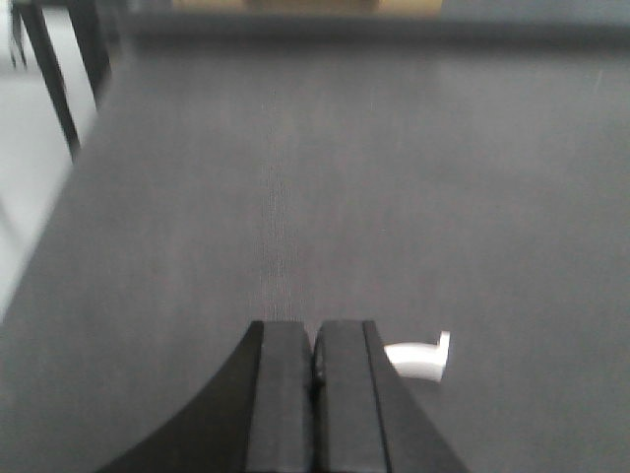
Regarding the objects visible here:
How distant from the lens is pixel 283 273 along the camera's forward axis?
496 millimetres

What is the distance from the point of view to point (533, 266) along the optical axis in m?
0.52

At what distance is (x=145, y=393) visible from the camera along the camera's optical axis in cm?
40.3

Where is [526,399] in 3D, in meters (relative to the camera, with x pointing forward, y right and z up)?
(0.414, 0.188, -0.156)

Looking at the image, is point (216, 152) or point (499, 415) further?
point (216, 152)

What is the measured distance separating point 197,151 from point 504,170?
39.7cm

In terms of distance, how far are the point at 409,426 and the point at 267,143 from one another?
0.59m

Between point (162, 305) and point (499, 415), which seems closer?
point (499, 415)

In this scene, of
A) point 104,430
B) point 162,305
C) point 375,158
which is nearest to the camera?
point 104,430

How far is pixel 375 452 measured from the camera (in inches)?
2.84

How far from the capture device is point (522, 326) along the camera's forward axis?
0.47 m

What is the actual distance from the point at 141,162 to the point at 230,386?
1.854ft

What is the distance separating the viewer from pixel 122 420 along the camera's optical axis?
0.39 metres

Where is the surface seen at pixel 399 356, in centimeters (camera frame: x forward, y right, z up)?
(41.8, 8.2, -12.1)

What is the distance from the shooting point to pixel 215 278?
1.601 feet

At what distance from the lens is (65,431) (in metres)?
0.38

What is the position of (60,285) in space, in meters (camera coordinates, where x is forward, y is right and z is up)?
(0.477, -0.236, -0.068)

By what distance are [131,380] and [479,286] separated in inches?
13.45

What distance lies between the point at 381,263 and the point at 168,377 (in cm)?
23.5

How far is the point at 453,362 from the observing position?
0.43 meters

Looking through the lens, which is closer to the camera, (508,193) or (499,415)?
(499,415)

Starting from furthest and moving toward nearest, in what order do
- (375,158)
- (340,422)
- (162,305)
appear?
1. (375,158)
2. (162,305)
3. (340,422)

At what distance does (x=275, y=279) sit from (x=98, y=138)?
0.33 metres
